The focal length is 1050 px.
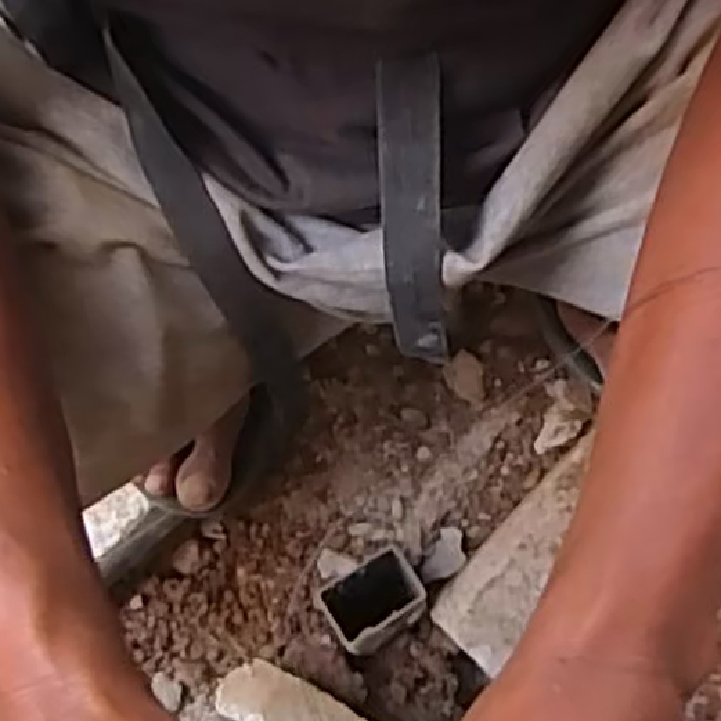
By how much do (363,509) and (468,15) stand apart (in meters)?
0.41

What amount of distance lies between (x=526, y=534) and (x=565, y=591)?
0.39 metres

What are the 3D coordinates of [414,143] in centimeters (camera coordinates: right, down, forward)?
(2.1, -8.4, 40.9)

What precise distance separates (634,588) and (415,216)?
19.1 centimetres

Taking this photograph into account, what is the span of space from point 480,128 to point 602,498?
19.0 cm

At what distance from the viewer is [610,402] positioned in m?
0.32

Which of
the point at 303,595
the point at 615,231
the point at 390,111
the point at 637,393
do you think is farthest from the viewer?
the point at 303,595

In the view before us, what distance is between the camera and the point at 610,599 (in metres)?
0.29

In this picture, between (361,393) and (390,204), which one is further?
(361,393)

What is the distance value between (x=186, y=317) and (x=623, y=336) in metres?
0.21

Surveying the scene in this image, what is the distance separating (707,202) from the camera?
0.33 metres

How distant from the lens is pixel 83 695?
0.29 metres

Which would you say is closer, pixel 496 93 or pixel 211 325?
pixel 496 93

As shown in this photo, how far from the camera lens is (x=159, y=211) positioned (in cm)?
44.2

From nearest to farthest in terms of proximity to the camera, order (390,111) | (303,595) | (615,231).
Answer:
(390,111)
(615,231)
(303,595)

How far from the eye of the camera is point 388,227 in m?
0.43

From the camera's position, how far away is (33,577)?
1.005ft

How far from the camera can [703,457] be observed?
0.29 m

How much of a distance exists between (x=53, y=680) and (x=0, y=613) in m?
0.03

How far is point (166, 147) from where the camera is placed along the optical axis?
0.42m

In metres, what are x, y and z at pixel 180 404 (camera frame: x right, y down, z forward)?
(-0.081, 0.020, 0.474)

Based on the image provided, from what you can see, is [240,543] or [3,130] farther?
[240,543]

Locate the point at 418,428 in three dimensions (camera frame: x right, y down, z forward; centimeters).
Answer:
(4.1, 4.8, 73.3)
